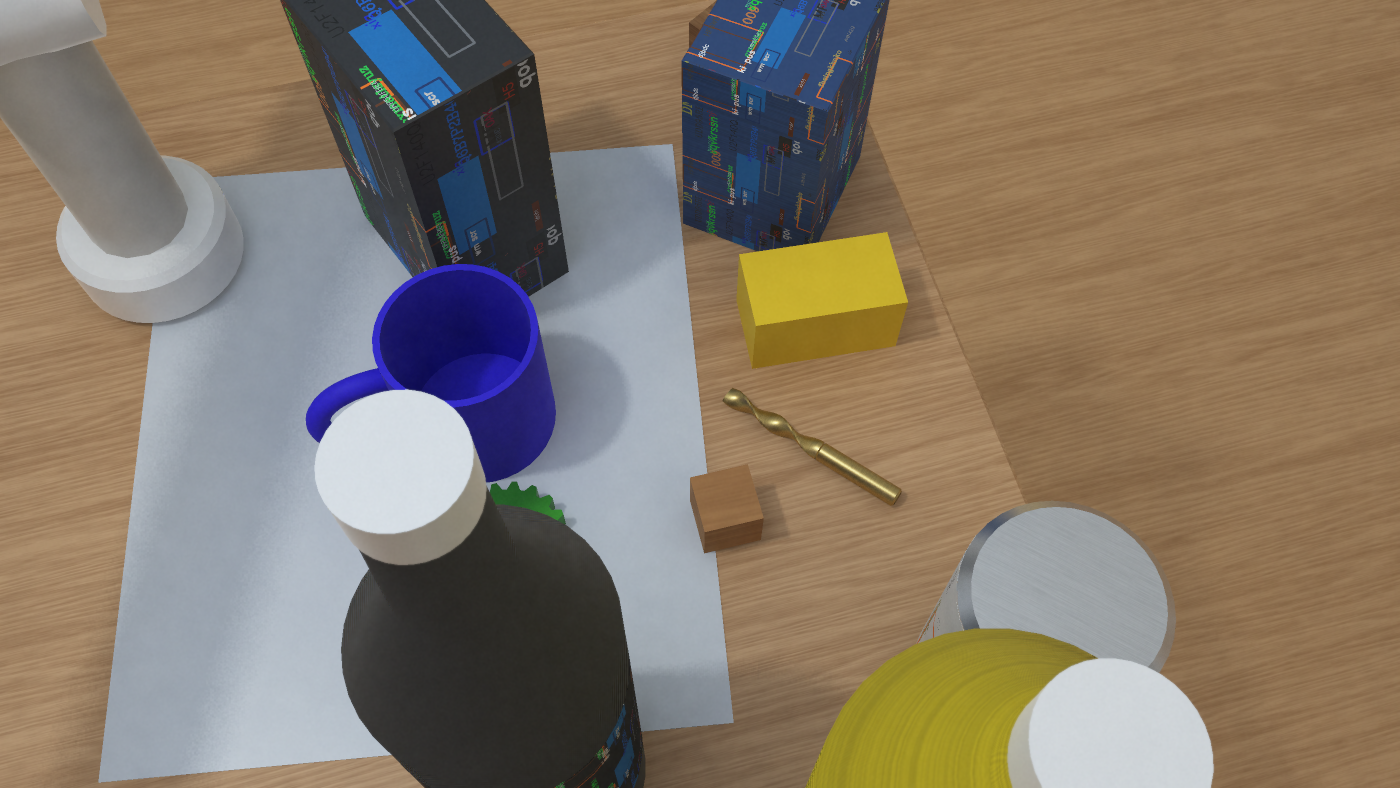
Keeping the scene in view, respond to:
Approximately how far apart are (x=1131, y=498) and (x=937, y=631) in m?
1.038

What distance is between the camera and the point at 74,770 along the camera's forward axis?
0.509 metres

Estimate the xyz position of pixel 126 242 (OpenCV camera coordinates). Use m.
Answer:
(-0.256, -0.068, 0.568)

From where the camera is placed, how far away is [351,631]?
329 mm

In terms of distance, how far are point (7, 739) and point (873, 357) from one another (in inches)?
15.84

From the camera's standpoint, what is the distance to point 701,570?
0.548 m

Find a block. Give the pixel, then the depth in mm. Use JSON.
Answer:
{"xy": [820, 299], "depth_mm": 565}

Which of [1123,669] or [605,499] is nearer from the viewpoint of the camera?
[1123,669]

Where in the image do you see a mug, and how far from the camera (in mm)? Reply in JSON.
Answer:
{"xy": [460, 358], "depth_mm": 590}

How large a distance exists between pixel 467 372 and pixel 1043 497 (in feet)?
3.220

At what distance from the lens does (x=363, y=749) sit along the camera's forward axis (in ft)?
1.681

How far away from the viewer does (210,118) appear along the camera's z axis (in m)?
0.659

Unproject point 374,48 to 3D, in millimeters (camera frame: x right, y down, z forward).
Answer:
(-123, -131, 481)

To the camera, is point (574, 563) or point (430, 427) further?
point (574, 563)

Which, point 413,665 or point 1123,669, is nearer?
point 1123,669

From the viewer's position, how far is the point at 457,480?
24.0 cm

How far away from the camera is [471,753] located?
31.9 cm

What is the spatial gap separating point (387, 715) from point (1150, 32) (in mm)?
1684

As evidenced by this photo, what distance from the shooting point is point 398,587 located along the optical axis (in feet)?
0.869
